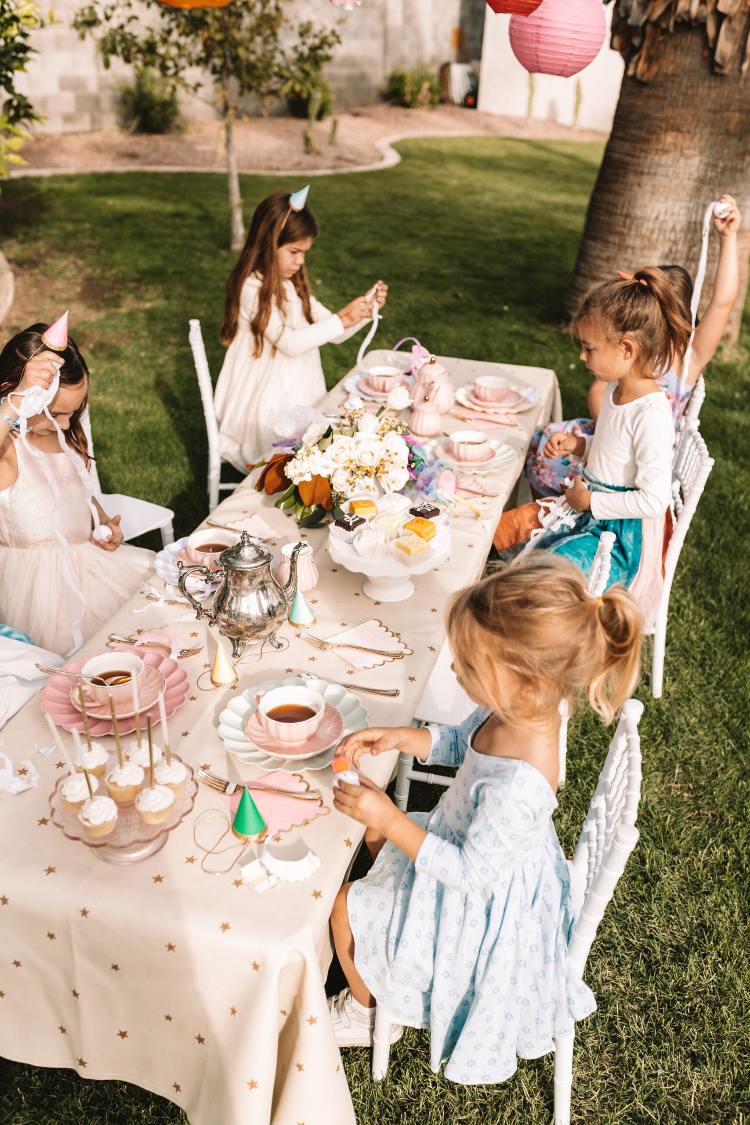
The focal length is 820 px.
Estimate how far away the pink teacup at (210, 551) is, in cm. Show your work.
Opposite edges: (176, 560), (238, 537)
True size ≈ 22.1 cm
Apparent size = √((238 − 176)² + (560 − 537)²) = 66 px
Depth = focal length × true size / apparent size = 820 × 22.1 / 66 = 274.6 cm
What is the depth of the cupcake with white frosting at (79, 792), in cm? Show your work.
Opposite edges: (92, 775), (64, 809)
True size ≈ 9.3 cm
Apparent size = √((92 − 64)² + (809 − 775)²) = 44 px
Depth = focal length × true size / apparent size = 820 × 9.3 / 44 = 173.3 cm
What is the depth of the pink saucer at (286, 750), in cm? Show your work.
Opposite edges: (246, 734), (343, 724)
True size ≈ 23.9 cm
Apparent size = √((343 − 246)² + (734 − 724)²) = 98 px
Depth = focal length × true size / apparent size = 820 × 23.9 / 98 = 200.0 cm
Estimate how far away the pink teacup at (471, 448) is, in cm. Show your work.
Opposite edges: (450, 450), (493, 450)
True size ≈ 18.5 cm
Apparent size = 493 − 450 = 43 px
Depth = focal length × true size / apparent size = 820 × 18.5 / 43 = 352.8 cm
